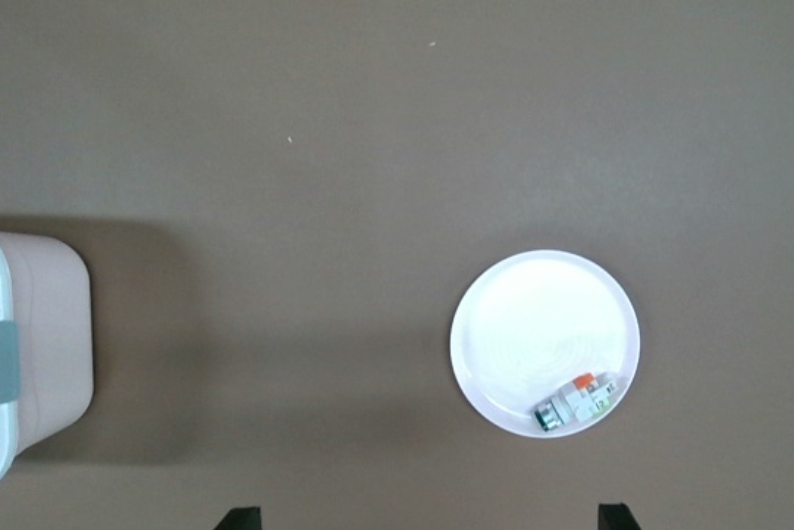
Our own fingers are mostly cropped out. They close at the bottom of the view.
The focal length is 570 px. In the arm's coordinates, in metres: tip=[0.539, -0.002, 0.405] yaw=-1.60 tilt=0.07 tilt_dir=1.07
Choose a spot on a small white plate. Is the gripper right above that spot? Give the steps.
Small white plate: at (545, 317)
Where the gripper would land: (477, 333)
Gap right in the image: about 0.068 m
Gap up in the image: about 0.015 m
Image right, in the arm's axes = (cos(yaw), sin(yaw)) = (cos(-1.60), sin(-1.60)) = (-0.029, -1.000)
Image up, in the arm's axes = (-sin(yaw), cos(yaw)) = (1.000, -0.029)
Move = gap right * image right + gap up * image up = 0.068 * (-0.029, -1.000) + 0.015 * (1.000, -0.029) = (0.013, -0.068) m
New position = tip + move = (0.539, -0.002) + (0.013, -0.068) = (0.552, -0.070) m
Distance to move = sqrt(0.013^2 + (-0.068)^2) = 0.069 m
Lined up (within 0.02 m)? 0.069 >= 0.02, so no
